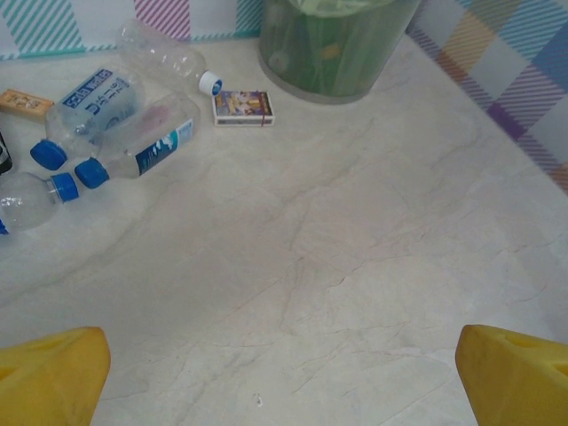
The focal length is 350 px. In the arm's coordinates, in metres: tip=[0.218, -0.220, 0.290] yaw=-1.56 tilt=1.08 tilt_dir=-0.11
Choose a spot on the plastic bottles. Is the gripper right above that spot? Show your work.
Plastic bottles: at (133, 145)
Spot straight below the gripper: (216, 423)
Gap right in the image ≈ -0.120 m
Gap up in the image ≈ 0.264 m
Image right, in the arm's axes = (cos(yaw), sin(yaw)) = (cos(-1.56), sin(-1.56)) = (0.011, -1.000)
Image up, in the arm's axes = (-sin(yaw), cos(yaw)) = (1.000, 0.011)
Move = gap right * image right + gap up * image up = -0.120 * (0.011, -1.000) + 0.264 * (1.000, 0.011) = (0.263, 0.123) m
Target = tip + move = (0.218, -0.220) + (0.263, 0.123) = (0.481, -0.097) m
Length of the move = sqrt(0.263^2 + 0.123^2) = 0.290 m
Lined up (within 0.02 m)? 0.290 >= 0.02, so no
